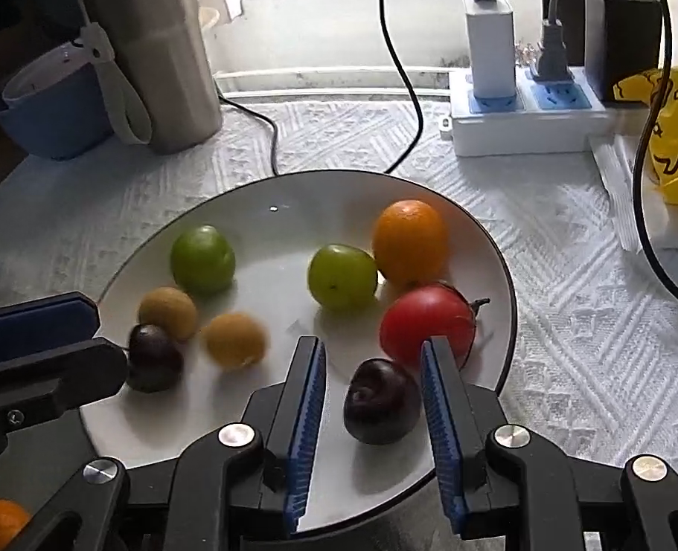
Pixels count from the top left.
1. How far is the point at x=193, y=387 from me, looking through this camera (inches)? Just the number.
7.2
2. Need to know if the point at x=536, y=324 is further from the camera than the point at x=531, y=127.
No.
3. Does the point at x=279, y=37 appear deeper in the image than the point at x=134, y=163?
Yes.
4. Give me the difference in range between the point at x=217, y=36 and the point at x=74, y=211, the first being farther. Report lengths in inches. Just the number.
59.8
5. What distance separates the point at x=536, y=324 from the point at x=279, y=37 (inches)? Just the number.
74.7
